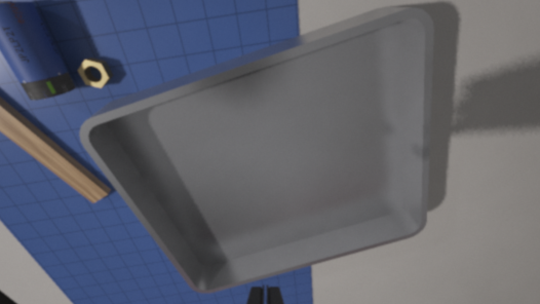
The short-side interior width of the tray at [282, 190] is 18 centimetres.
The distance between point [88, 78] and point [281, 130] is 14 centimetres.
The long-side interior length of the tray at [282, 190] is 22 centimetres.
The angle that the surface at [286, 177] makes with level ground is 0 deg.
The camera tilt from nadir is 29 deg.
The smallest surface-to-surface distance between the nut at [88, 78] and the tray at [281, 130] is 1 centimetre.
